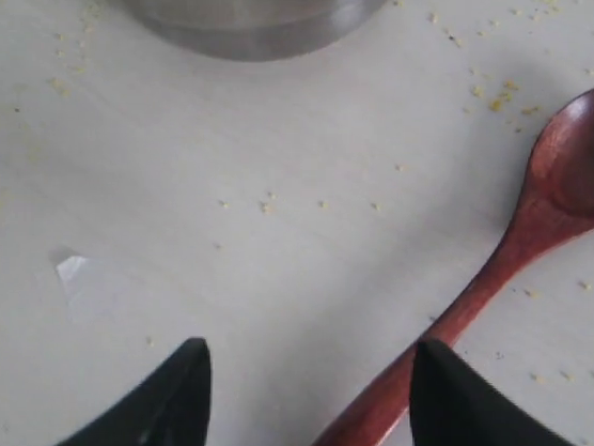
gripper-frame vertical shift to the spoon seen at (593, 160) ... up 0.033 meters
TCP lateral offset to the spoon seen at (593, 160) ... right 0.093 meters
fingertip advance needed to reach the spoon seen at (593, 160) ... 0.070 meters
